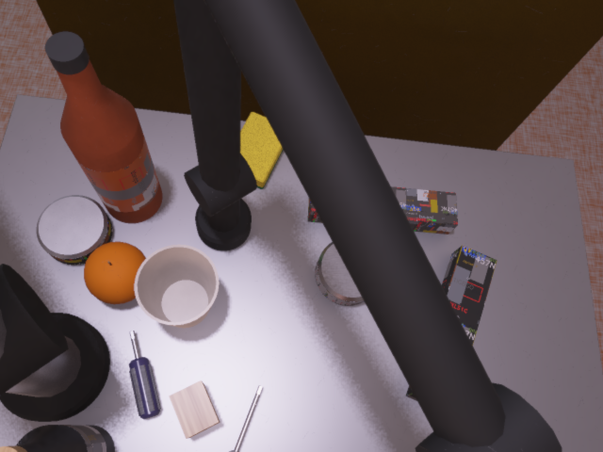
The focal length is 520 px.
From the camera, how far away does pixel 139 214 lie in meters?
0.667

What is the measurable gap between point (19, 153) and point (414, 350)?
0.638 meters

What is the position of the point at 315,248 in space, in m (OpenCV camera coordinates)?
(0.019, 0.030, 0.705)

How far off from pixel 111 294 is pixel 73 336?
6.5 centimetres

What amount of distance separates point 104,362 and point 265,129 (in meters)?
0.366

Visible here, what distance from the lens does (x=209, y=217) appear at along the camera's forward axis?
634mm

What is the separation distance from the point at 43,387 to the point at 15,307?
15.8 cm

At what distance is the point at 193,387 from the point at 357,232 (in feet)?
1.264

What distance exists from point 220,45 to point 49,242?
0.411m

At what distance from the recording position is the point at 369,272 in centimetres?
27.5

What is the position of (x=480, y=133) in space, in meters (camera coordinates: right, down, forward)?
(0.357, -0.185, 1.046)

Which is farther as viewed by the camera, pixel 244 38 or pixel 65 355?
pixel 65 355

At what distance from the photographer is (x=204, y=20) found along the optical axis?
1.036 ft

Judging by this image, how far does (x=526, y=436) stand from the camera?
0.284 metres

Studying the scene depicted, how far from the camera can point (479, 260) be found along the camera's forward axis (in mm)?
684

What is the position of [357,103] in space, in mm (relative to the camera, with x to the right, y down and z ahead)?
(105, -230, 978)

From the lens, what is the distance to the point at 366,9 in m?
0.763

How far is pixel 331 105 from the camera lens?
0.264m

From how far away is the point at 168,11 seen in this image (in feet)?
2.599
